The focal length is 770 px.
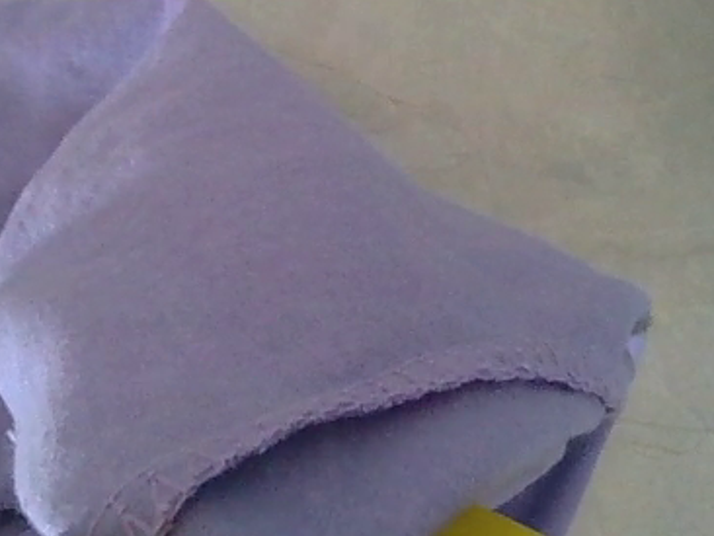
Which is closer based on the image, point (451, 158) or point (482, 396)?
point (482, 396)

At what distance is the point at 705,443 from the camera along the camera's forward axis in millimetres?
222

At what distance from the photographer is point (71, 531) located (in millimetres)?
67

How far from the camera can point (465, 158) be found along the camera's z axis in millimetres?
226

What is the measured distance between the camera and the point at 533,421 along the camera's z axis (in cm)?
7.7

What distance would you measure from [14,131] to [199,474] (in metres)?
0.190

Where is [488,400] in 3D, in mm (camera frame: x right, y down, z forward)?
(12, 13, 76)

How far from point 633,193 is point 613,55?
0.041 meters

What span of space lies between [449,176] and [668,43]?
0.075 meters

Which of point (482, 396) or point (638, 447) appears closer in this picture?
point (482, 396)

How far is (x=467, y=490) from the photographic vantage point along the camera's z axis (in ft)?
0.238

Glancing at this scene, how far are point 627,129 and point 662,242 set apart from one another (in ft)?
0.111

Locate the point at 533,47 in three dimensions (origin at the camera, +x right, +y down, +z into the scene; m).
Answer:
(0.052, -0.066, 0.228)

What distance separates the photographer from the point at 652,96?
0.742 feet

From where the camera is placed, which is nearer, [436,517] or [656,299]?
[436,517]

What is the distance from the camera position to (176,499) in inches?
2.54

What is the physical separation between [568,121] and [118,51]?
134mm

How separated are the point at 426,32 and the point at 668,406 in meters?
0.127

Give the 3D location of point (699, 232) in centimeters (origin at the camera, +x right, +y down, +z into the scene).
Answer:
(9.7, -1.0, 22.4)

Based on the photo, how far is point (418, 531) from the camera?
71mm

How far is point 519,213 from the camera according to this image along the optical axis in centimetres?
22.5
